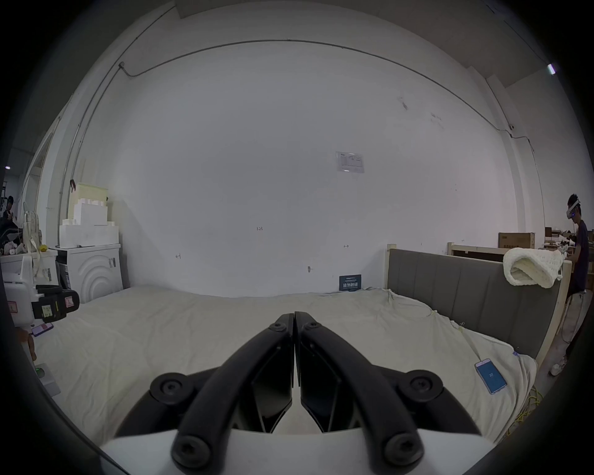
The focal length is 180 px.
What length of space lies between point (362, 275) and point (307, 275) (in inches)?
16.42

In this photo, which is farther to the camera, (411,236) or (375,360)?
(411,236)

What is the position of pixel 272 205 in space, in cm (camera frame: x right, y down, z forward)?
(-17.2, -22.0, 118.1)

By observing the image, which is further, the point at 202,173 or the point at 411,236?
the point at 411,236

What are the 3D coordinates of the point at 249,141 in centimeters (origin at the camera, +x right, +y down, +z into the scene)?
(-35.2, -71.4, 115.1)

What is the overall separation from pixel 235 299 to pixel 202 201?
724mm

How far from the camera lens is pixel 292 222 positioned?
119.7cm

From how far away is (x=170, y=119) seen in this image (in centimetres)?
106.8

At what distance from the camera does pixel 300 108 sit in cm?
118.2

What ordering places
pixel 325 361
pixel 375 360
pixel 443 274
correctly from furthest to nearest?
pixel 443 274 → pixel 375 360 → pixel 325 361

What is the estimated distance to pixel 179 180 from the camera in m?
1.106

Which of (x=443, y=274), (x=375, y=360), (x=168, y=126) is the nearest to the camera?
(x=375, y=360)

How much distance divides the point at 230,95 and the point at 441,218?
2.228 m

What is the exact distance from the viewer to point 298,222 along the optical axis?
1201 mm

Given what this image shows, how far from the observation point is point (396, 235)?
127.2cm

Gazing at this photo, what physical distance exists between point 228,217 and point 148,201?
770 millimetres

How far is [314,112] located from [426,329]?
63.03 inches

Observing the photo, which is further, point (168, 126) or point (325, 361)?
point (168, 126)

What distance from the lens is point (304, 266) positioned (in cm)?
120.8

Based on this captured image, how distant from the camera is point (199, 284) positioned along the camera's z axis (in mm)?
1136

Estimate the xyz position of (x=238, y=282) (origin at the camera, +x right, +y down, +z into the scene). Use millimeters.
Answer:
(-415, 312, 1162)

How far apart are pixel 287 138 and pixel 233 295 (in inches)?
47.91

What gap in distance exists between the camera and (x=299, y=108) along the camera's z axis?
1.181m
